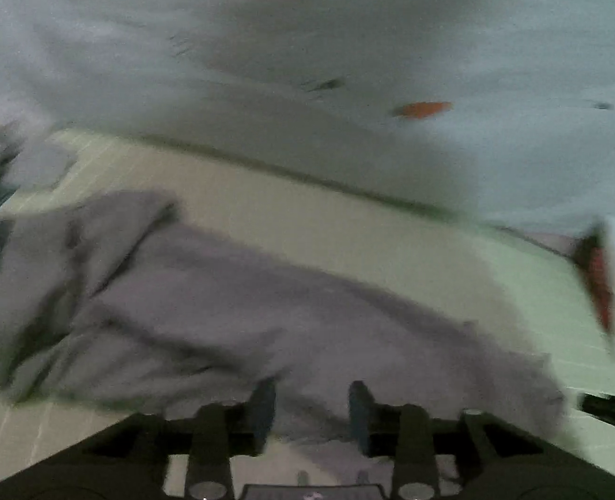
Input: The point at (189, 148) is how far from the point at (509, 125) (centimetres)?
Output: approx. 47.0 centimetres
Input: The point at (300, 261) — depth (centimetres)?
Output: approx. 40.3 centimetres
Input: hey which is further back, the point at (509, 125) or the point at (516, 184)
Output: the point at (516, 184)
Input: Please determine how far apart the point at (65, 235) and the point at (565, 170) are. (Unit: centimetres)
Output: approx. 70.8 centimetres
Input: hey which is further back, the point at (565, 170) or the point at (65, 235)
Output: the point at (565, 170)
Input: Need depth of the point at (189, 148) from the camera. (Unit: centimetres)
Output: approx. 51.7 centimetres
